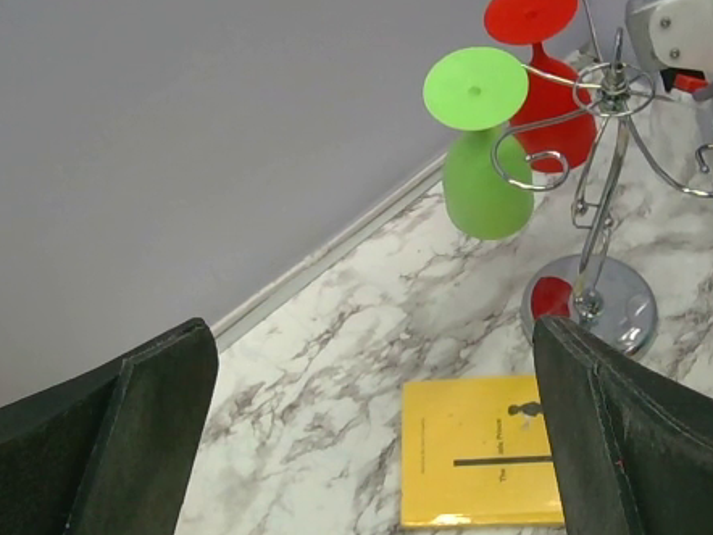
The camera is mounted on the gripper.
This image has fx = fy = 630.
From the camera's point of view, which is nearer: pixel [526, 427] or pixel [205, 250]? pixel [526, 427]
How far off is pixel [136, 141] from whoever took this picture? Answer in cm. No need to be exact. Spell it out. sixty centimetres
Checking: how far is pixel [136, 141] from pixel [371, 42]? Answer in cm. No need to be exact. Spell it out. twenty-eight centimetres
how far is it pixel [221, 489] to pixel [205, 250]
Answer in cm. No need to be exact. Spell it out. twenty-six centimetres
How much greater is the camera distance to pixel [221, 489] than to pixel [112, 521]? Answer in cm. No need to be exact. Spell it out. fifty-eight centimetres
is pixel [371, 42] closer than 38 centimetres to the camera no
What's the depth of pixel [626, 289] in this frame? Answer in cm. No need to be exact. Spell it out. sixty-eight centimetres
